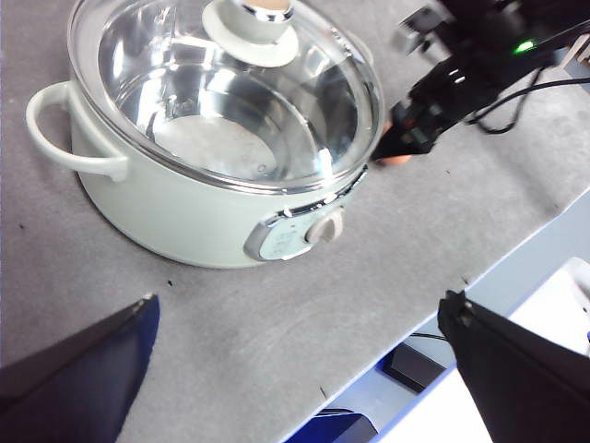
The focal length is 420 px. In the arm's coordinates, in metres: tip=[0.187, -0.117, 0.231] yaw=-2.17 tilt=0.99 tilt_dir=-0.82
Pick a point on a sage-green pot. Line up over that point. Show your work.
Sage-green pot: pixel (166, 212)
Going straight down, the gripper lands at: (205, 422)
Gap right in the picture ~ -0.053 m
Gap up in the picture ~ 0.115 m
Picture right, in the arm's axes = (cos(yaw), sin(yaw)) = (cos(-2.17), sin(-2.17)) = (-0.564, -0.826)
Picture up, in the arm's axes = (-sin(yaw), cos(yaw)) = (0.826, -0.564)
Move = gap right * picture right + gap up * picture up = -0.053 * (-0.564, -0.826) + 0.115 * (0.826, -0.564) = (0.125, -0.021) m
Target = tip + move = (0.187, -0.117) + (0.125, -0.021) = (0.312, -0.138) m
Distance to move = sqrt(0.125**2 + (-0.021)**2) = 0.127 m
Lined up before moving (within 0.02 m)? 0.127 >= 0.02, so no
